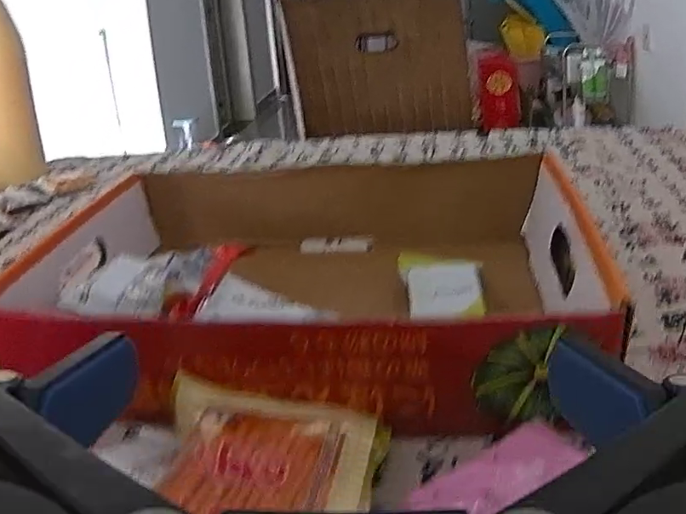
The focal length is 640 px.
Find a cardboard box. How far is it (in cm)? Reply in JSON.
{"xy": [368, 62], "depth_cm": 131.0}
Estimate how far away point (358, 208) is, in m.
0.485
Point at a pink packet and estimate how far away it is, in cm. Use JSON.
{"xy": [534, 454], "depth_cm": 22.4}
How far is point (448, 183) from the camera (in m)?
0.467
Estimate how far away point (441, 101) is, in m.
1.339
